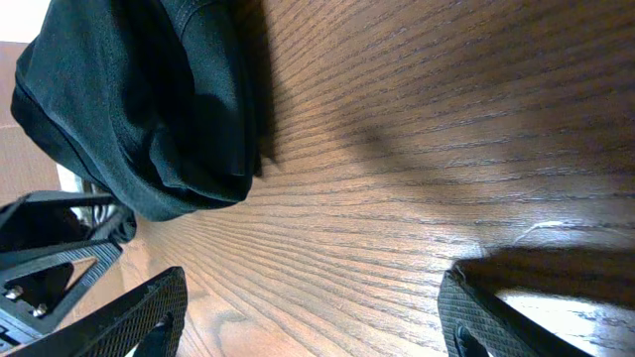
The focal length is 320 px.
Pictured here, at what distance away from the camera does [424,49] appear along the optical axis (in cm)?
8.9

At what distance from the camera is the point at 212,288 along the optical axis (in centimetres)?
27.6

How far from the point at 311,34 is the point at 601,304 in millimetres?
118

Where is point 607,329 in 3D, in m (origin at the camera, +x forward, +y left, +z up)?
(0.067, -0.062, -0.032)

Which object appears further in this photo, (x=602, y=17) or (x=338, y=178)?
(x=338, y=178)

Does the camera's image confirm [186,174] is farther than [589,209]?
Yes

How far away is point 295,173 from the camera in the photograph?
5.86 inches

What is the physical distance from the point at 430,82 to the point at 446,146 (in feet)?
0.060

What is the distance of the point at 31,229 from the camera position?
24.2cm

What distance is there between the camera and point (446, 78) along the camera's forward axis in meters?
0.086

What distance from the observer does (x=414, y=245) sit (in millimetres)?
103

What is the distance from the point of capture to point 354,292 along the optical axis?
130mm

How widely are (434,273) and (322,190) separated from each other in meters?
0.055

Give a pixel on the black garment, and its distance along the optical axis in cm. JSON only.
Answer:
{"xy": [139, 109], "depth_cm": 14.2}

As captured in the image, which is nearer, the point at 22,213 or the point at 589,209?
the point at 589,209

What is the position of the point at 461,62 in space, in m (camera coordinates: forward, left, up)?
(0.082, -0.038, 0.029)

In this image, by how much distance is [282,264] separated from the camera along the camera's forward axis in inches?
6.82

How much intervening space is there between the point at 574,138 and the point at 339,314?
11.0 centimetres
